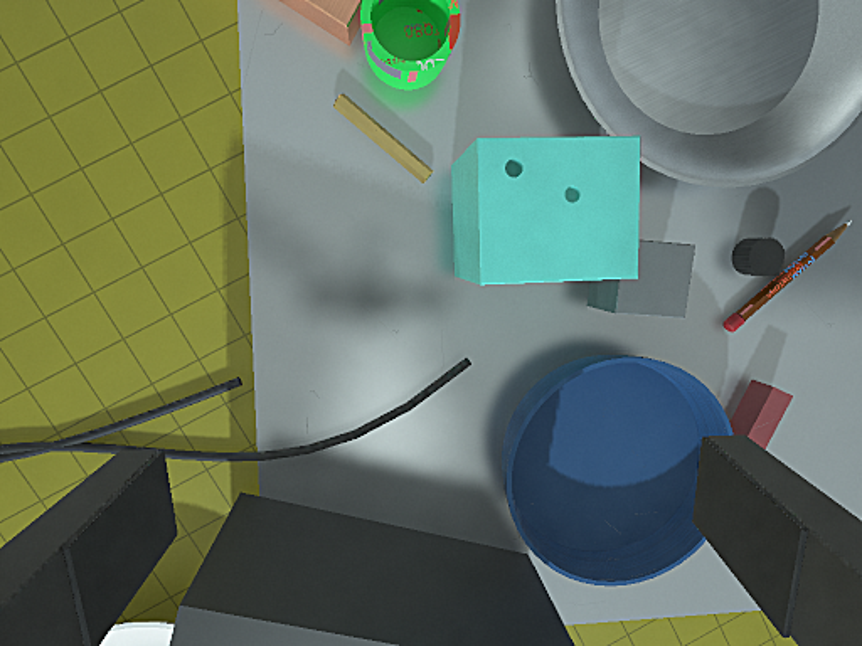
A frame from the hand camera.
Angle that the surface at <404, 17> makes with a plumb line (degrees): 89
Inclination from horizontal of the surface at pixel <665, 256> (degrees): 0
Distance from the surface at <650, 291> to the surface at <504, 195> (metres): 0.108
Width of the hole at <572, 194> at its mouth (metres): 0.007
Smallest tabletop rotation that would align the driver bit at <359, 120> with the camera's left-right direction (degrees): 39
